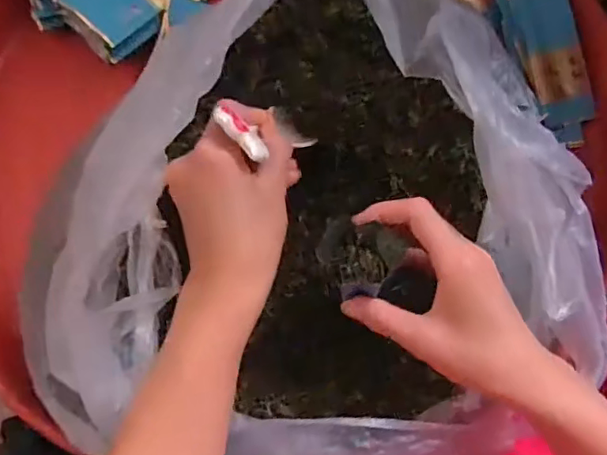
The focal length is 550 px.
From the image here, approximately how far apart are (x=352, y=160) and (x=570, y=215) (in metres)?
0.177

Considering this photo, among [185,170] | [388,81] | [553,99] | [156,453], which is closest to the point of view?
[156,453]

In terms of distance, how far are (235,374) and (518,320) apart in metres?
0.170

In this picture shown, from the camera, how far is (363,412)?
37.7 centimetres

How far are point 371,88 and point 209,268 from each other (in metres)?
0.195

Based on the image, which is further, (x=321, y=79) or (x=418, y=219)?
(x=321, y=79)

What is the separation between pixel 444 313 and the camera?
305mm

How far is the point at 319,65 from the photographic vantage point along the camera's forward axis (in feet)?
1.399

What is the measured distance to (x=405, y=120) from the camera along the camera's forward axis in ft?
1.377

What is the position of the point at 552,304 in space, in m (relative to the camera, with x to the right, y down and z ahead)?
(0.159, 0.049, 0.335)

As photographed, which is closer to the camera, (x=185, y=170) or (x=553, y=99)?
(x=185, y=170)

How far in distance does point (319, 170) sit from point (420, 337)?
0.183 metres

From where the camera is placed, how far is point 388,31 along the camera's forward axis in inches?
14.18

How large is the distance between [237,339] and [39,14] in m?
0.392

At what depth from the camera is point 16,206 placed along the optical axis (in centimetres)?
54.2

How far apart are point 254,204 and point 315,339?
12.5 cm

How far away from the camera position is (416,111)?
0.414 m

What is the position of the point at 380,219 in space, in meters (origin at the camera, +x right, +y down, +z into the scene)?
(0.047, -0.004, 0.324)

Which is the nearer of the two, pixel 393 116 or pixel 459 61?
pixel 459 61

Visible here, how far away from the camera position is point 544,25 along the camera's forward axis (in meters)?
0.481

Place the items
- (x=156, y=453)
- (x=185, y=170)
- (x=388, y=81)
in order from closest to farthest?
(x=156, y=453), (x=185, y=170), (x=388, y=81)

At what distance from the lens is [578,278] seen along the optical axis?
0.335 m

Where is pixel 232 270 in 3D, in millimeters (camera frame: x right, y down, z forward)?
(-40, 25, 329)
